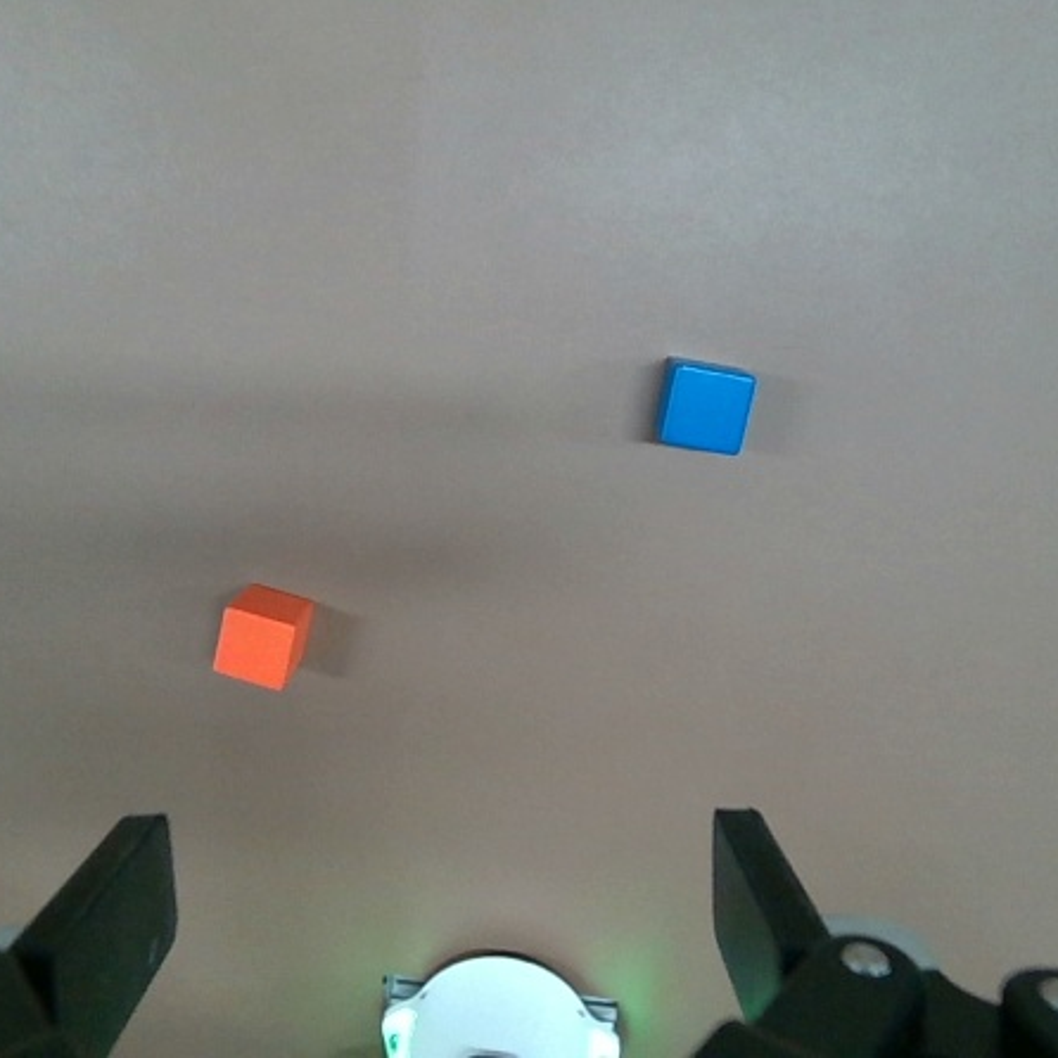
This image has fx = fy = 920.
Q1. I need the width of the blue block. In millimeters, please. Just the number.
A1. 53

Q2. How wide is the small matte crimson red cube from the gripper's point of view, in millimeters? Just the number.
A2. 59

